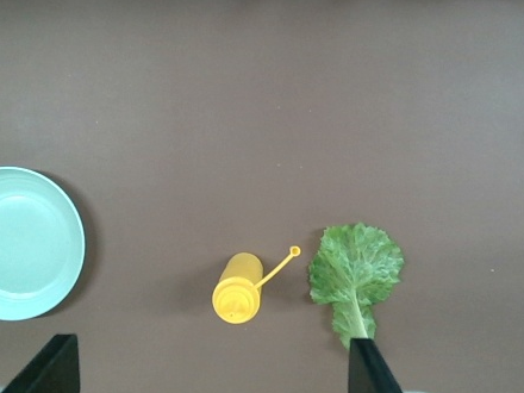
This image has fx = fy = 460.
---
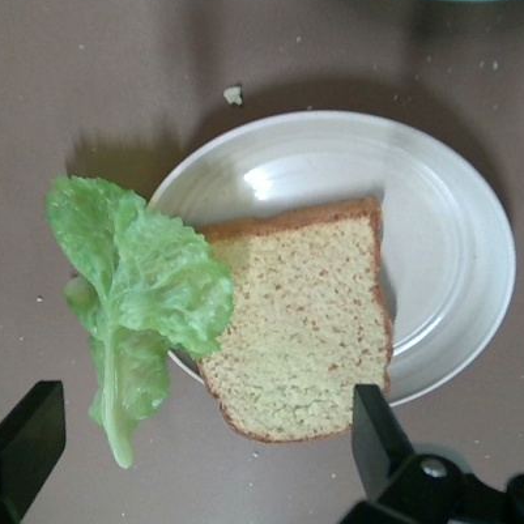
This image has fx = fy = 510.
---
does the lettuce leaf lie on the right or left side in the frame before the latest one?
right
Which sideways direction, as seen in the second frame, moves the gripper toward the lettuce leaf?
left
